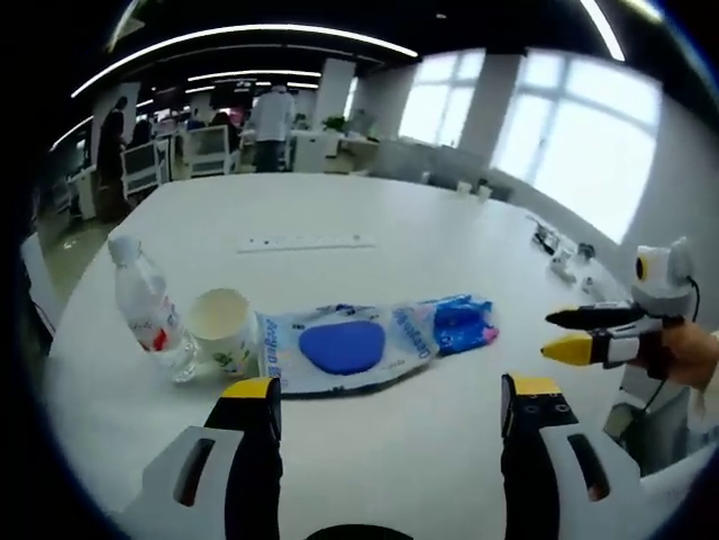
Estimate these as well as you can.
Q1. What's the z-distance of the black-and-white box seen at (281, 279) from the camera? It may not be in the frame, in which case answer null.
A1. null

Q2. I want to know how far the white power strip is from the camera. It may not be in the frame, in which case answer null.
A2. ~469 mm

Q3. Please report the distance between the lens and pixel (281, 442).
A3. ~174 mm

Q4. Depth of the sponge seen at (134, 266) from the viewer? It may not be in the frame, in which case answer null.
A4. null

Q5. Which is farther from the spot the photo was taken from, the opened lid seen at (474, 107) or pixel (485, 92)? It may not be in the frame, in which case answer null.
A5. null

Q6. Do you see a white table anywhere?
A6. yep

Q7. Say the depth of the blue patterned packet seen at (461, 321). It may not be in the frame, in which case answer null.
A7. ~354 mm

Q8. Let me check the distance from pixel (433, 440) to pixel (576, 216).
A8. ~2323 mm

